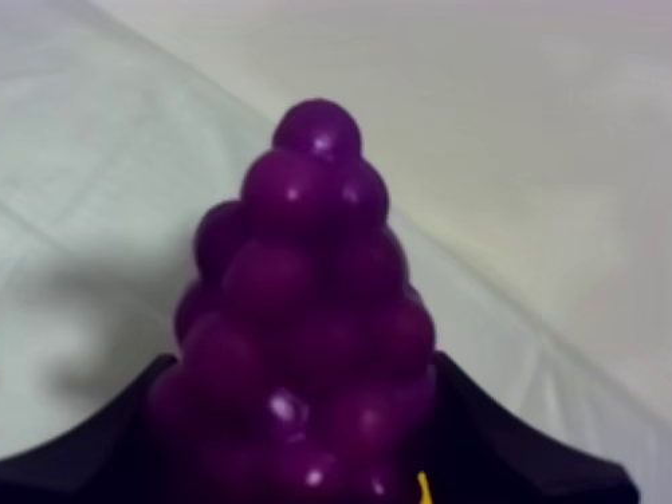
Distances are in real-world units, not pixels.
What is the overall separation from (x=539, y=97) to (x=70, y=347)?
14.99 inches

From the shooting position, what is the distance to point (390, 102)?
15.84 inches

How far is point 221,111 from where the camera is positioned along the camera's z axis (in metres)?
0.439

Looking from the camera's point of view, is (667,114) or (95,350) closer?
(667,114)

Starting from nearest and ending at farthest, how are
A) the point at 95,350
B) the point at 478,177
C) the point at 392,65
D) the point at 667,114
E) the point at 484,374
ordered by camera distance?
the point at 667,114 < the point at 95,350 < the point at 392,65 < the point at 478,177 < the point at 484,374

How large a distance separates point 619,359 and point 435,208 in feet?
0.947

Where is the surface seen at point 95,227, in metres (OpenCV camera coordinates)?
(-0.182, -0.019, 0.366)

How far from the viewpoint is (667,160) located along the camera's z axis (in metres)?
0.326

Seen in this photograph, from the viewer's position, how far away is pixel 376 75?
0.388 meters

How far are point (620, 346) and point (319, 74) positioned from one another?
0.420 metres

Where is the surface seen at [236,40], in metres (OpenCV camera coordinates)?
(-0.083, -0.180, 0.412)

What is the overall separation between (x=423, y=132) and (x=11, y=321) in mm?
349

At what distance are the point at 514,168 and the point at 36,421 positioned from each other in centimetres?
41.0

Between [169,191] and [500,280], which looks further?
[500,280]

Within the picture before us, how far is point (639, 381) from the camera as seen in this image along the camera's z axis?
535 mm

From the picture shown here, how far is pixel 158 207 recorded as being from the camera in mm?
392

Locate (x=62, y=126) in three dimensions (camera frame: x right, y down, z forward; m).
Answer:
(-0.223, -0.103, 0.375)

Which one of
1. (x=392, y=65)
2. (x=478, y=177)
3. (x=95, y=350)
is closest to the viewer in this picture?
(x=95, y=350)

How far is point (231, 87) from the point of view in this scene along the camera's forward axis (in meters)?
0.444

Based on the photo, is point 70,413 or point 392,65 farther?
point 392,65

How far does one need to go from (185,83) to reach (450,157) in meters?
0.238

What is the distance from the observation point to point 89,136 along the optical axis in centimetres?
38.3

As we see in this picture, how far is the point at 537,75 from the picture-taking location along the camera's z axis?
0.329 m
